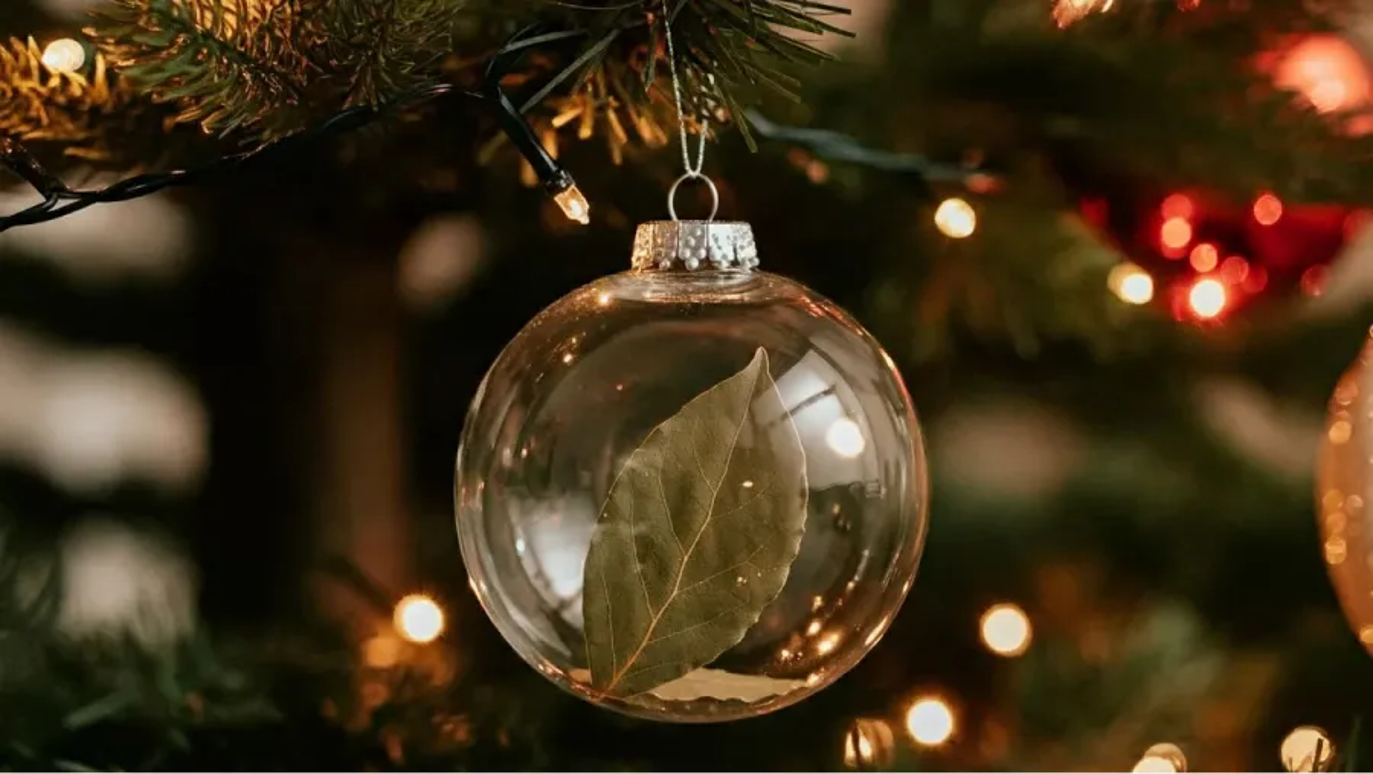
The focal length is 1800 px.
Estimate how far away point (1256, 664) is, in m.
0.476
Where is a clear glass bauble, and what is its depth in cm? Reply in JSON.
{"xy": [690, 484], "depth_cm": 29.5}
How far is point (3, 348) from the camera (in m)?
0.504
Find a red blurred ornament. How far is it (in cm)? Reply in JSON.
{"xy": [1222, 246], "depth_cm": 45.9}
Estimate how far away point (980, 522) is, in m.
0.488
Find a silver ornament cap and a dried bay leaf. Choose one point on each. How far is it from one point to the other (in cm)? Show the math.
Silver ornament cap: pixel (694, 246), depth ≈ 31.3 cm
Dried bay leaf: pixel (696, 535), depth ≈ 29.6 cm
Offset across the image ≈ 4.9 cm
Depth offset = 31.3 − 29.6 = 1.7 cm
Straight-line distance = √(offset across the image² + depth offset²) = √(4.9² + 1.7²) = 5.2 cm
